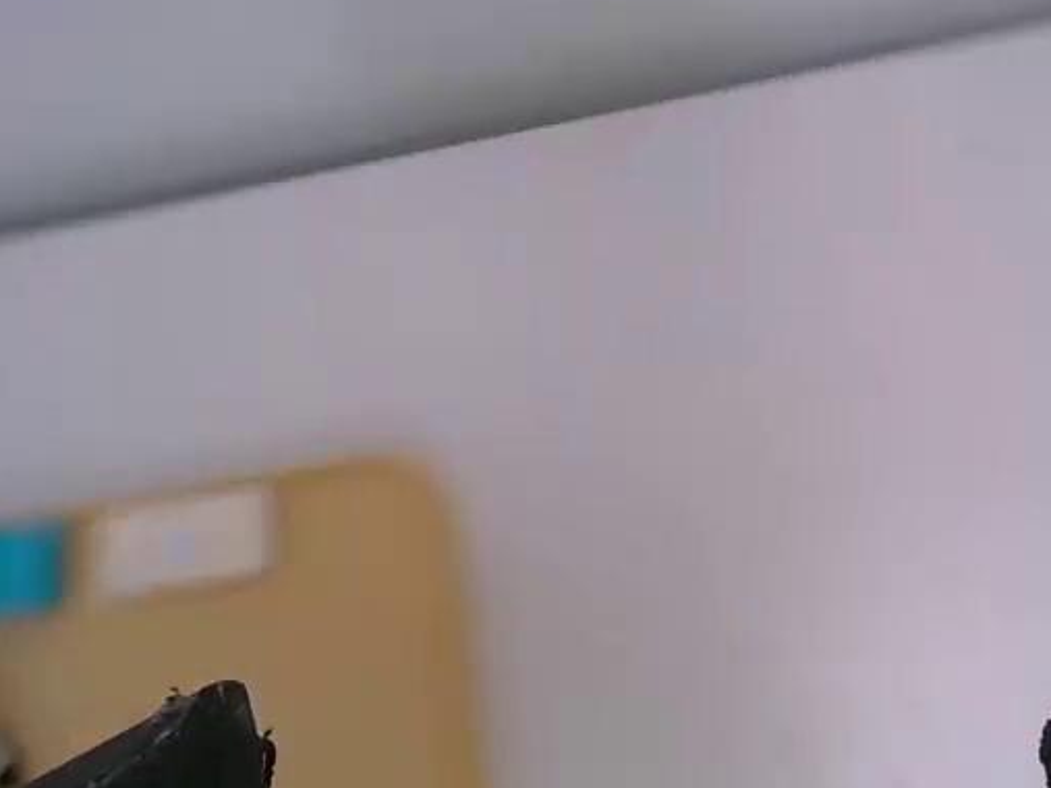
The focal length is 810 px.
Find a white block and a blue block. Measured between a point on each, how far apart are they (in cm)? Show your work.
White block: pixel (177, 540), depth ≈ 30.6 cm
Blue block: pixel (5, 571), depth ≈ 29.7 cm
Difference in the image plane ≈ 6.0 cm
Depth difference = 30.6 − 29.7 = 0.9 cm
Total distance = √(difference in the image plane² + depth difference²) = √(6.0² + 0.9²) = 6.1 cm
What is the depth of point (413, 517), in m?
0.31
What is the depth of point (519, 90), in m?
0.36
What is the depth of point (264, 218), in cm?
35.4
